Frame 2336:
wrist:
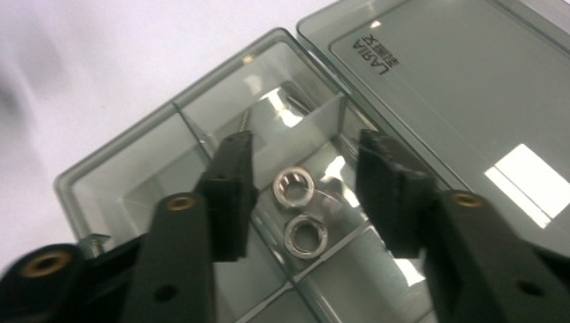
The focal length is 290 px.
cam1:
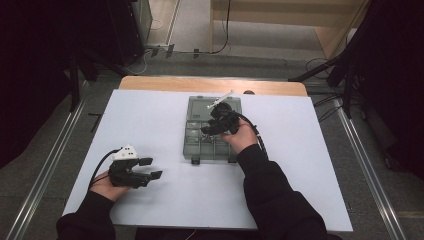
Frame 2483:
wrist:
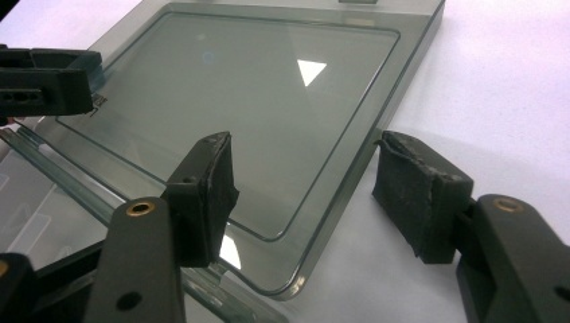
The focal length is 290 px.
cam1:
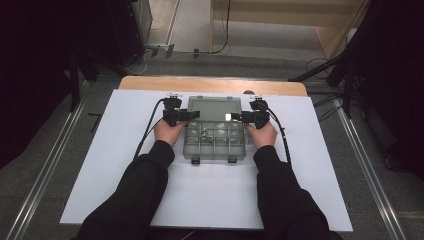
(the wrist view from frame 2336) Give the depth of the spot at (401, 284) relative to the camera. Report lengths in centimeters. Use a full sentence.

The range from the camera to the spot at (401, 284) is 13.8 centimeters.

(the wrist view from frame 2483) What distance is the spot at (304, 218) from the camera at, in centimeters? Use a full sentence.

The spot at (304, 218) lies at roughly 11.3 centimeters from the camera.

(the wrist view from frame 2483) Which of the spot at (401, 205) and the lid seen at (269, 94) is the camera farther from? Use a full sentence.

Checking the spot at (401, 205) against the lid seen at (269, 94), the farther from the camera turns out to be the lid seen at (269, 94).

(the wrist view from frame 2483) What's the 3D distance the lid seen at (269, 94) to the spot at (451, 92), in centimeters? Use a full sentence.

The distance of the lid seen at (269, 94) from the spot at (451, 92) is about 8.1 centimeters.

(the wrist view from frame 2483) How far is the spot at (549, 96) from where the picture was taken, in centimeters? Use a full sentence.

From the look of it, the spot at (549, 96) is 9.9 centimeters from the camera.

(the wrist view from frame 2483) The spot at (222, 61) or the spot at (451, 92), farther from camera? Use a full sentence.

Of the spot at (222, 61) and the spot at (451, 92), the more remote from the camera is the spot at (222, 61).

